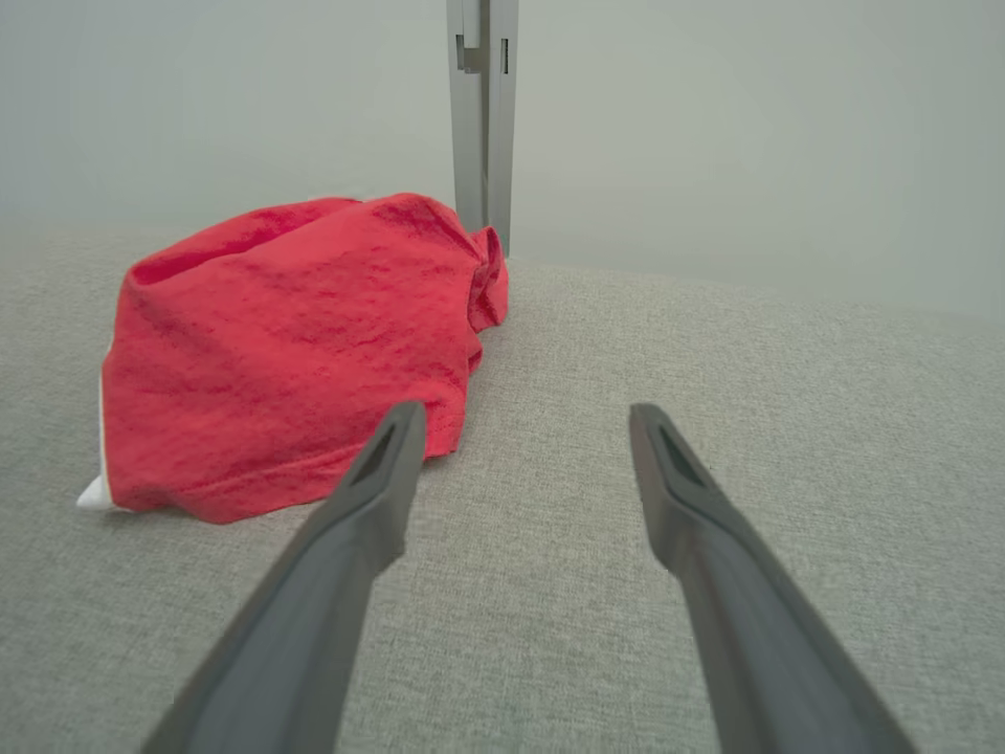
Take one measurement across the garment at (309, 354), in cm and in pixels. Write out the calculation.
Physical size: about 19.9 cm
Endpoints: (100, 390), (503, 322)
Size in pixels = sqrt((503 - 100)^2 + (390 - 322)^2) = 409 px
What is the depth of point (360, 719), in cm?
15.1
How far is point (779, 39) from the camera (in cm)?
53.6
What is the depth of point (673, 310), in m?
0.353
